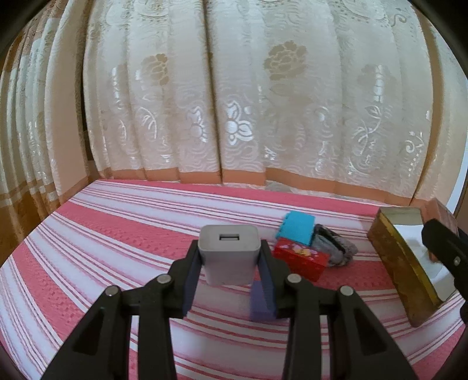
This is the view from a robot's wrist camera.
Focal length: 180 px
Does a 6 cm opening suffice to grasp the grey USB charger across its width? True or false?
true
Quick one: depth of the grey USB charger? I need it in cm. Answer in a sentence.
It's roughly 10.3 cm from the lens.
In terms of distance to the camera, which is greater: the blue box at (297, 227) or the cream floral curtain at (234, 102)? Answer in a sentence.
I think the cream floral curtain.
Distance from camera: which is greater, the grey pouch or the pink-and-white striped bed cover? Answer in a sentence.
The pink-and-white striped bed cover is more distant.
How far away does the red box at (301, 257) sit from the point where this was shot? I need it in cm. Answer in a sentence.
It's roughly 17.2 cm from the lens.
